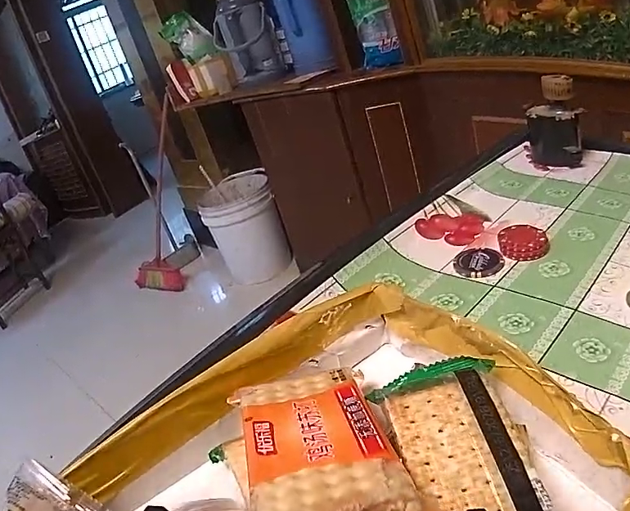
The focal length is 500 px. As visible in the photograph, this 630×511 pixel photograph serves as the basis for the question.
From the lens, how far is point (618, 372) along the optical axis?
230 mm

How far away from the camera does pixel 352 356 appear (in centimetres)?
27.9

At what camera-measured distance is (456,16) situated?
48.34 inches

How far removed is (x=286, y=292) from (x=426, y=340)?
5.72 inches

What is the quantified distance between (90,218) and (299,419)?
409.0cm

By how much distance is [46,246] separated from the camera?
3.29 metres

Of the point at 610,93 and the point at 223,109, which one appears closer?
the point at 610,93

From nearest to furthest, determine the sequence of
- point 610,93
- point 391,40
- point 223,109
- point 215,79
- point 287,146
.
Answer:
point 610,93
point 391,40
point 287,146
point 215,79
point 223,109

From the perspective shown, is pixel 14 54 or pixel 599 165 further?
pixel 14 54

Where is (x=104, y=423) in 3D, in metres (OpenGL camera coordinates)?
(-0.715, -0.533, -1.522)

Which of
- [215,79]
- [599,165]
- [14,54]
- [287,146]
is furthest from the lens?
[14,54]

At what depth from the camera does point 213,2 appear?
1.92 m

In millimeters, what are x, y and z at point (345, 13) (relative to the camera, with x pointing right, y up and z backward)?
(88, 735, -1386)

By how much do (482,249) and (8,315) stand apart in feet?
10.25

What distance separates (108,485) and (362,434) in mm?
141

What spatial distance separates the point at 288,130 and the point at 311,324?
1367 mm

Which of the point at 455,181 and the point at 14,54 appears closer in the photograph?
the point at 455,181

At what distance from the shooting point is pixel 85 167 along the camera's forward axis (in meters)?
3.50

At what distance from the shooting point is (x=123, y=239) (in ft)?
9.98

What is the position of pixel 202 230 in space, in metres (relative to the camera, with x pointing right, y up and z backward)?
(-0.547, 0.133, -2.450)

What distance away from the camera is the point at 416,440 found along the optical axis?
0.18 meters

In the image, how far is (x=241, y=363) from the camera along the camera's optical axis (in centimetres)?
25.0

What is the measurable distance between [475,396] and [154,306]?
82.70 inches
